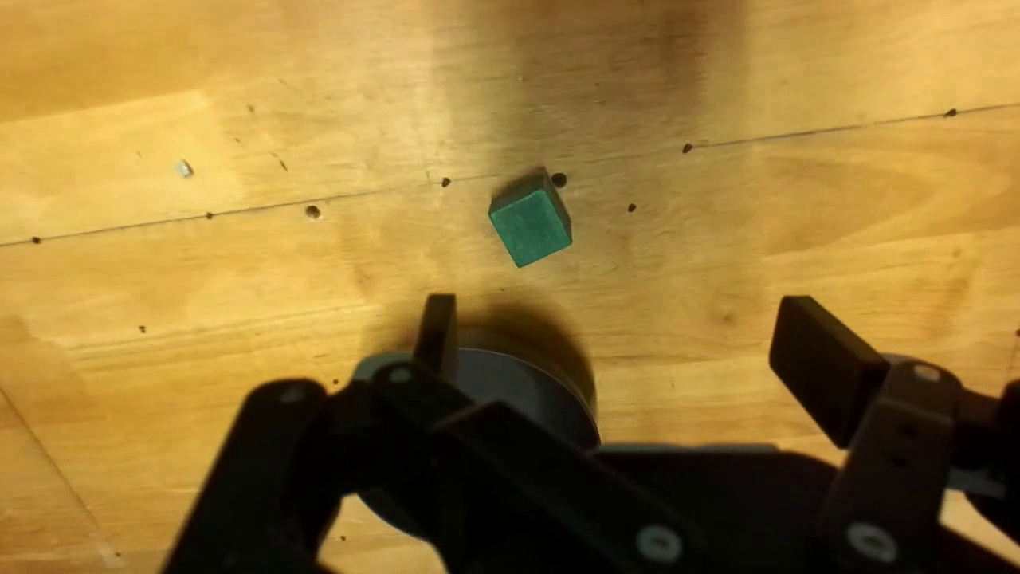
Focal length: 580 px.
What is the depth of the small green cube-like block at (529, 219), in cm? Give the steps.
Actual span ≈ 4.0 cm
Opposite edges: (499, 234), (562, 204)
Span in the image = √((562 − 499)² + (234 − 204)²) = 70 px
Distance from the camera = focal length × actual span ÷ span in the image = 580 × 4.0 ÷ 70 = 33.1 cm
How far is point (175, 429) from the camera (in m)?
0.456
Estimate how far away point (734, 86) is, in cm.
32.5
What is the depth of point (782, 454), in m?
0.095
